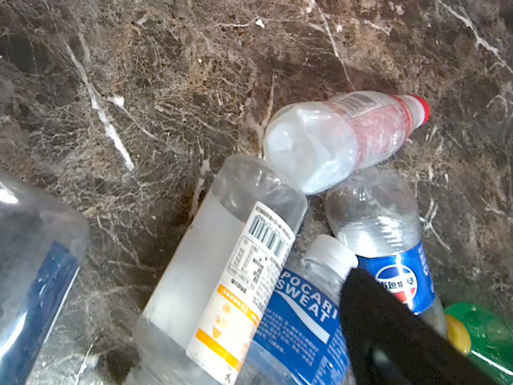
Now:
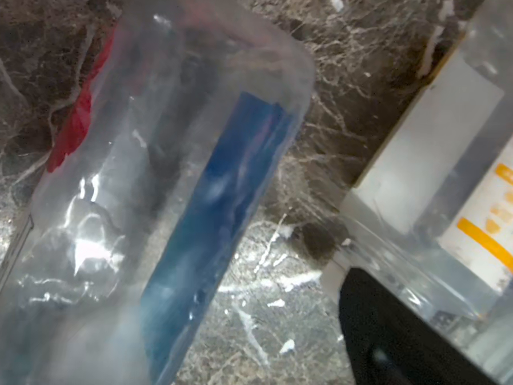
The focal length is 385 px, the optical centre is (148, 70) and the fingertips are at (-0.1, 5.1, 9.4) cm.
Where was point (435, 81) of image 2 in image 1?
[192, 222]
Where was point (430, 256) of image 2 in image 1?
[184, 364]
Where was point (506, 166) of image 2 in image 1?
[223, 285]
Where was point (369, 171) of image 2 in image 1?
[151, 298]
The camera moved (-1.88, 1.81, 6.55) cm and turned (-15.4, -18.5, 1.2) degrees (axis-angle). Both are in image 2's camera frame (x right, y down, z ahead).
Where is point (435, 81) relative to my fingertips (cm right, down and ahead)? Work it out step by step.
Same point in image 1: (192, 222)
Lens distortion: small
Corrected for the turn = (192, 222) rotated by (15.4, 18.5, -1.2) degrees = (323, 117)
Disparity in x = 323 - 435 = -112 px
Pixels from centre = 323 - 148 = 175 px
Depth = (focal length * move right - pixels from centre * move ahead) / disparity = (385 * (-1.88) - 175 * 6.55) / (-112) = (-723.8 - 1146.25) / (-112) = -1870.05 / (-112) = 16.7 cm
Right of the camera = (x - centre x) * depth / focal length = (435 - 148) * 16.7 / 385 = 12.4 cm
Down from the camera = (y - centre y) * depth / focal length = (81 - 70) * 16.7 / 385 = 0.5 cm
Offset = (right, down, depth) - fingertips = (12.4, 0.5, 16.7) - (-0.1, 5.1, 9.4) = (12.5, -4.6, 7.3) cm
If I closed now, would that point be between the fingertips? no
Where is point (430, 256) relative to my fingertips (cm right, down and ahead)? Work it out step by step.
Same point in image 1: (184, 364)
Lens distortion: small
Corrected for the turn = (184, 364) rotated by (15.4, 18.5, -1.2) degrees = (308, 239)
Disparity in x = 308 - 430 = -122 px
Pixels from centre = 308 - 148 = 160 px
Depth = (focal length * move right - pixels from centre * move ahead) / disparity = (385 * (-1.88) - 160 * 6.55) / (-122) = (-723.8 - 1048) / (-122) = -1771.8 / (-122) = 14.5 cm
Right of the camera: about 10.7 cm
Down from the camera: about 6.6 cm
Offset = (right, down, depth) - fingertips = (10.7, 6.6, 14.5) - (-0.1, 5.1, 9.4) = (10.8, 1.5, 5.1) cm
If I closed now, would that point be between the fingertips? no
